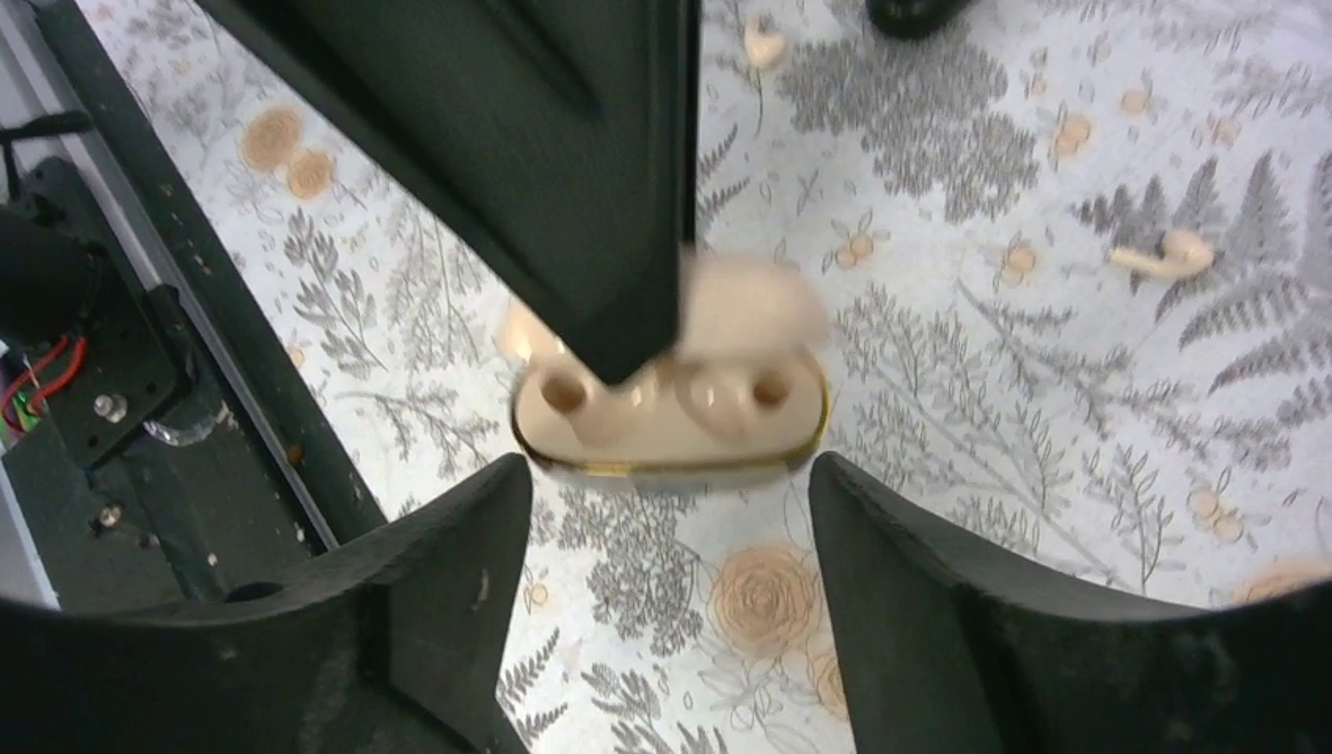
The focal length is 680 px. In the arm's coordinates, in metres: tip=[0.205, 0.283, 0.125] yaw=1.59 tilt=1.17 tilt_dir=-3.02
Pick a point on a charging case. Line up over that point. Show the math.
Charging case: at (629, 418)
Spot straight below the gripper: (668, 468)
Error right in the picture: about 0.007 m, after correcting for the viewing angle (in raw pixels, the point is left of the landing spot)
Error up in the picture: about 0.000 m
Picture right, in the arm's axes = (cos(yaw), sin(yaw)) = (cos(1.59), sin(1.59)) = (-0.019, 1.000)
Picture up, in the arm's axes = (-sin(yaw), cos(yaw)) = (-1.000, -0.019)
Move = error right * picture right + error up * picture up = 0.007 * (-0.019, 1.000) + 0.000 * (-1.000, -0.019) = (0.000, 0.007) m
Target = tip + move = (0.205, 0.283) + (0.000, 0.007) = (0.205, 0.290) m
Length of the move = sqrt(0.000^2 + 0.007^2) = 0.007 m
Already lined up (within 0.02 m)? 0.007 < 0.02, so yes
